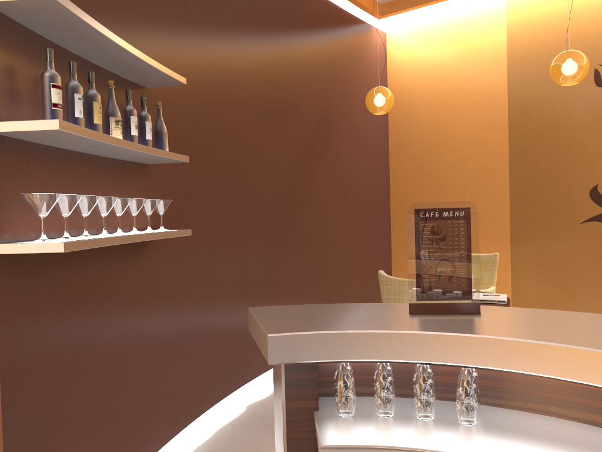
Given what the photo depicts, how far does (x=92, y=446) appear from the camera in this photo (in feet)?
8.00

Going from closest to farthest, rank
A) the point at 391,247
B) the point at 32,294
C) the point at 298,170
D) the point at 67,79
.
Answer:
the point at 32,294, the point at 67,79, the point at 298,170, the point at 391,247

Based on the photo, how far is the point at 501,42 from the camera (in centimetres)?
596

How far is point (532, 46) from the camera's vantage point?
5.76 m

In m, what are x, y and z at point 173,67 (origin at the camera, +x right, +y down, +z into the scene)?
(-0.82, -1.02, 3.36)

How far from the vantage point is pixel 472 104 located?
618cm

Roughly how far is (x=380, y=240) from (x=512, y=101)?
224cm

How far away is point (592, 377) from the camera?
1.41 m

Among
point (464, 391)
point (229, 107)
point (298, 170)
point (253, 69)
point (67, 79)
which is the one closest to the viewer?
point (464, 391)

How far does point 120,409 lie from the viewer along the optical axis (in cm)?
270

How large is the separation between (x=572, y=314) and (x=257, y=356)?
3026 mm

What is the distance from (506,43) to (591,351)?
5349mm

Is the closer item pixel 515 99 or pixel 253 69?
pixel 253 69

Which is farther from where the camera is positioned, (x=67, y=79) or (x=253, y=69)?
(x=253, y=69)

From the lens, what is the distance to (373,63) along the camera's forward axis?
6.54m

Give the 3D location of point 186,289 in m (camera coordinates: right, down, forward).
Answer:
(-0.76, 0.42, 3.47)

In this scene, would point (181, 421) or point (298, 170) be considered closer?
point (181, 421)

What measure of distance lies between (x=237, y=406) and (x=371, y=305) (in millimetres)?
2323

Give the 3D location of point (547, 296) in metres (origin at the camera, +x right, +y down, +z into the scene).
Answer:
(2.73, 0.78, 5.77)

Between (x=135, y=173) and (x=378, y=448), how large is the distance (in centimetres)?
205

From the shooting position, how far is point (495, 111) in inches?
237

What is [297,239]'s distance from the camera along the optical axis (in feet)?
16.7

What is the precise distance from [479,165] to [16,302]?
5.38m
